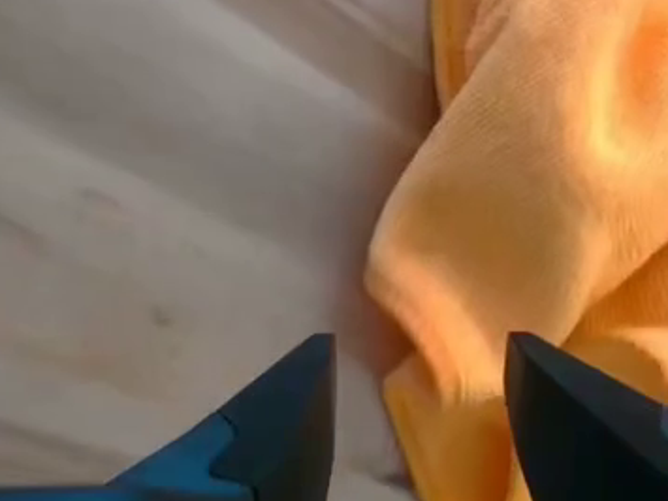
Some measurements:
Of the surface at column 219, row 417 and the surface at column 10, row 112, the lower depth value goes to the surface at column 219, row 417.
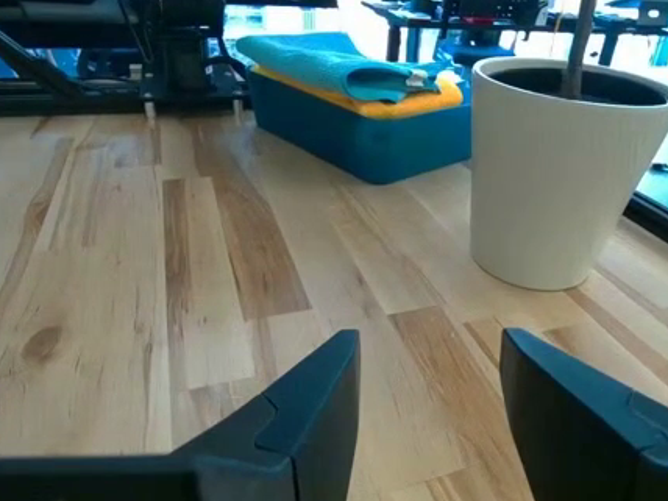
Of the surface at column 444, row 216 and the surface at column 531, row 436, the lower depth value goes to the surface at column 531, row 436.
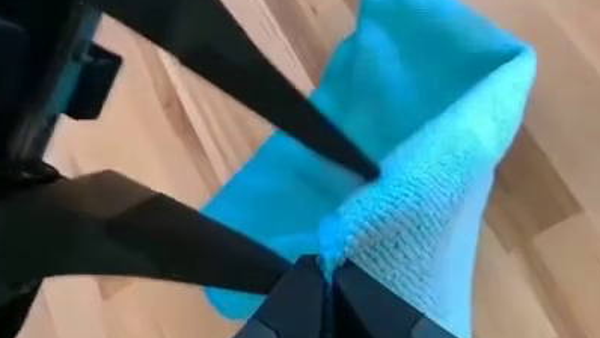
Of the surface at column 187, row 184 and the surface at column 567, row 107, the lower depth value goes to the surface at column 567, row 107.
